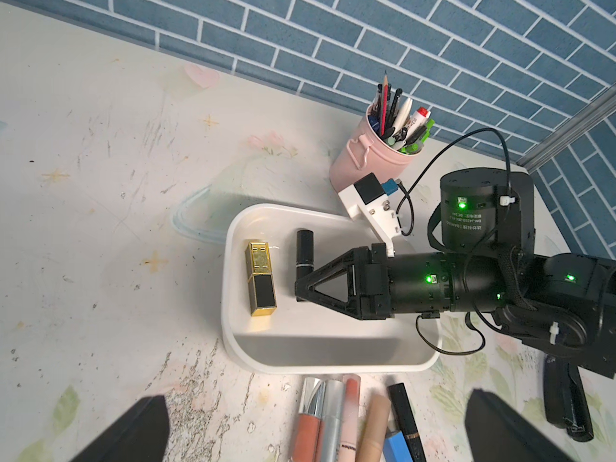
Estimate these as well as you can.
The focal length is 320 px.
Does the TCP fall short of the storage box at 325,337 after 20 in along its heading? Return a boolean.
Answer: False
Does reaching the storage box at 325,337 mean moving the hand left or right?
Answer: Right
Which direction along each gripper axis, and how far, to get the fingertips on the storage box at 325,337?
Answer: Right: 0.4 in; down: 7.7 in; forward: 8.3 in
